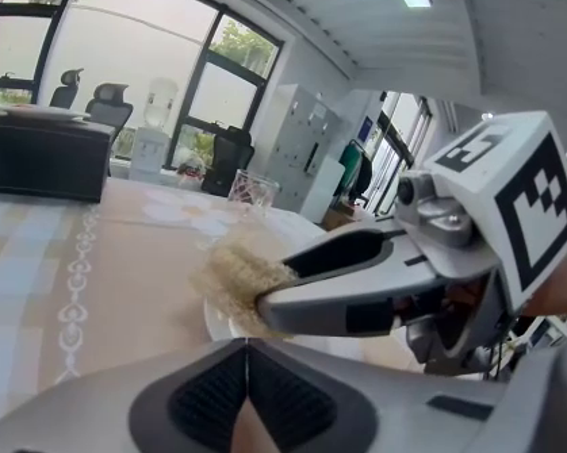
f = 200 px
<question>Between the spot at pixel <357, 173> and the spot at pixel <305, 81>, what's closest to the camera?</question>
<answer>spot at pixel <305, 81></answer>
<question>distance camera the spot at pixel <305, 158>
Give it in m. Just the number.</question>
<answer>2.56</answer>
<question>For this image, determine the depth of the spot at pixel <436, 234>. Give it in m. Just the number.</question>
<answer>0.10</answer>
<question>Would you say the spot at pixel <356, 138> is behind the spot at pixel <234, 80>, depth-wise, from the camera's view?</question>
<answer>yes</answer>
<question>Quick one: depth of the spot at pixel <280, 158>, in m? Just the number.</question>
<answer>2.35</answer>
